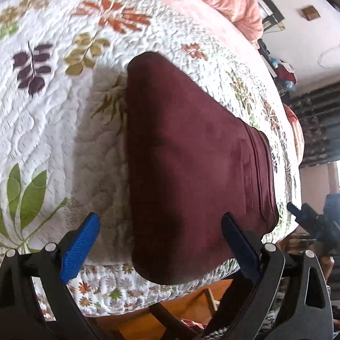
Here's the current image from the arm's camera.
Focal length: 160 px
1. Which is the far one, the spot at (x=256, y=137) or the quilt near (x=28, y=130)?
the spot at (x=256, y=137)
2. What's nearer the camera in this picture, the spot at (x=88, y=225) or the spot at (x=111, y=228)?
the spot at (x=88, y=225)
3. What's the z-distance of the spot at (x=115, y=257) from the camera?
6 in
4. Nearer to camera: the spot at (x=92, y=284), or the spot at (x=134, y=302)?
the spot at (x=92, y=284)
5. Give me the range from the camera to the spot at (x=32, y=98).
4 in
